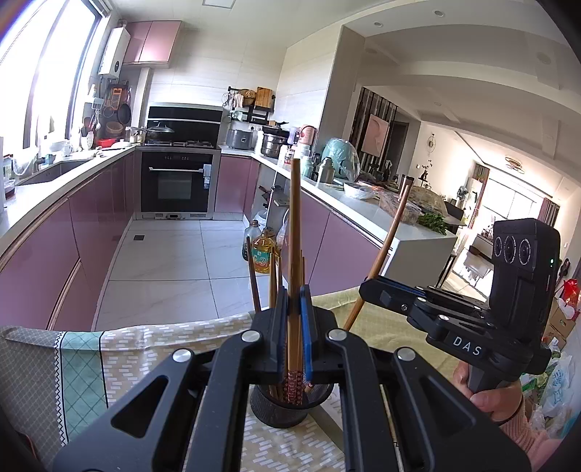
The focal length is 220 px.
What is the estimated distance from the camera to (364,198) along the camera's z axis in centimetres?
112.0

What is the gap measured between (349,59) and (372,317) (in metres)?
2.029

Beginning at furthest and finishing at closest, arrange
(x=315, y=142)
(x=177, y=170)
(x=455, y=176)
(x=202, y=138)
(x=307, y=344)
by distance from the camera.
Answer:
(x=455, y=176) > (x=202, y=138) > (x=177, y=170) > (x=315, y=142) > (x=307, y=344)

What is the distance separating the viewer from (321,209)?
3.775ft

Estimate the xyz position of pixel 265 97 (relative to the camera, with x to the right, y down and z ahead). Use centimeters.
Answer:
(-32.8, -173.0, 243.3)

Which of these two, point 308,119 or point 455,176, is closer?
point 308,119

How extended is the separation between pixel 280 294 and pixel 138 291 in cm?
153.7

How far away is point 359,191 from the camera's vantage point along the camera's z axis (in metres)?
1.097

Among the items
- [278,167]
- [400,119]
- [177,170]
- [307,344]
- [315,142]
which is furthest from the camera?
[400,119]

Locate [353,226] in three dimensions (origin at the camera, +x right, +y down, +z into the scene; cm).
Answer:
(26.4, -3.5, 93.1)

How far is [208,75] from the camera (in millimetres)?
2040

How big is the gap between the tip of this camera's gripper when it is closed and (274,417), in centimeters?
19.8

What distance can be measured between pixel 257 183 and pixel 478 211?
6.178m

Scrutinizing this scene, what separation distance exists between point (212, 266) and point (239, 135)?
1460mm

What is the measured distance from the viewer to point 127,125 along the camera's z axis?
1818 millimetres

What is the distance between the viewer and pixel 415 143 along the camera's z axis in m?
3.926

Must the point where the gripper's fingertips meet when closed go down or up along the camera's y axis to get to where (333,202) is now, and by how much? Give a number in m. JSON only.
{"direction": "up", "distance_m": 0.189}

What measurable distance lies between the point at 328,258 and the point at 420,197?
1.639m

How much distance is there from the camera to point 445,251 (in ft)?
3.136

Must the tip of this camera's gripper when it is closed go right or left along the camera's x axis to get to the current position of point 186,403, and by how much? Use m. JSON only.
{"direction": "left", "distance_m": 0.032}

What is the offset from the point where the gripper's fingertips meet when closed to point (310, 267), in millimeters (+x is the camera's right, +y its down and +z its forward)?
(106, 152, 1131)

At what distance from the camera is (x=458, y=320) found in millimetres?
106

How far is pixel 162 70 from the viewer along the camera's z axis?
1.747 m

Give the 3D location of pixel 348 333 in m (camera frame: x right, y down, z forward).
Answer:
(0.022, 0.038, 0.078)

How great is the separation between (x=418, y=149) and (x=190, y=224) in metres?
4.476

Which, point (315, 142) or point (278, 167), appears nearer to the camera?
point (278, 167)

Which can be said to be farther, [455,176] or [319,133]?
[455,176]
